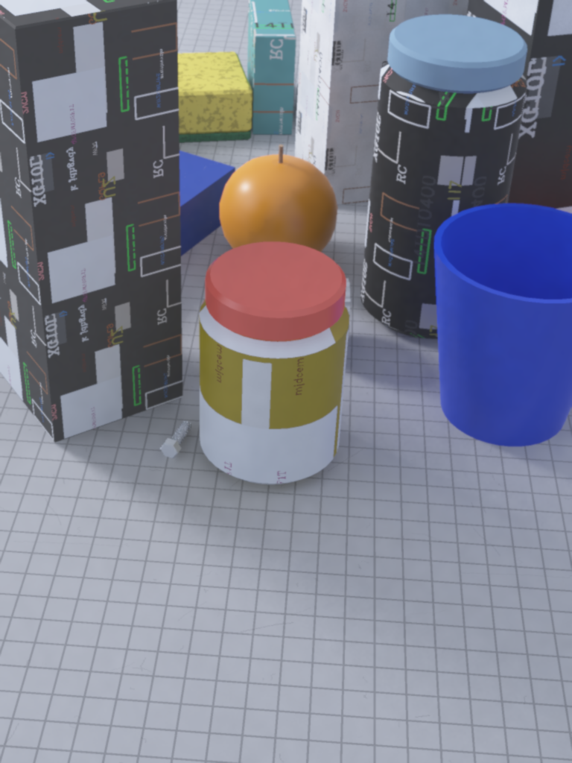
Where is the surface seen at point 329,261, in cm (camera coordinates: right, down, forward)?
(1.9, -5.1, 51.9)

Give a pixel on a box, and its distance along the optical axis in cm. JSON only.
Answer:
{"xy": [271, 65], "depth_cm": 80.5}

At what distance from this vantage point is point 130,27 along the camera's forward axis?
469 millimetres

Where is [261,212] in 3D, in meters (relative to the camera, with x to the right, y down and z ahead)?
(-0.013, -0.091, 0.652)

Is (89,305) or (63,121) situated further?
(89,305)

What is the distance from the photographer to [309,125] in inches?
29.80

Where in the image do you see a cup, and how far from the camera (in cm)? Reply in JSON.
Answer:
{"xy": [502, 332], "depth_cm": 52.5}

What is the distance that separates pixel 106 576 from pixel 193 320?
7.55 inches

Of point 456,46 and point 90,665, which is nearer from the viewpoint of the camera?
point 90,665

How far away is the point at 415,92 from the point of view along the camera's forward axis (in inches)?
22.20

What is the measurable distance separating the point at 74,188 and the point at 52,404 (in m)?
0.106

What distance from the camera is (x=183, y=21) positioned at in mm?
1004

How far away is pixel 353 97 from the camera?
71.6 centimetres

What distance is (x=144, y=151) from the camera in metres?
0.503

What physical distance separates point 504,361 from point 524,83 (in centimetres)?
14.3

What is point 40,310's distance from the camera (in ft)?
1.699

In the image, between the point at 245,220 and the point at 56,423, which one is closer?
the point at 56,423

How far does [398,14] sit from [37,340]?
30.3 centimetres

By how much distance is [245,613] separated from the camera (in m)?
0.481
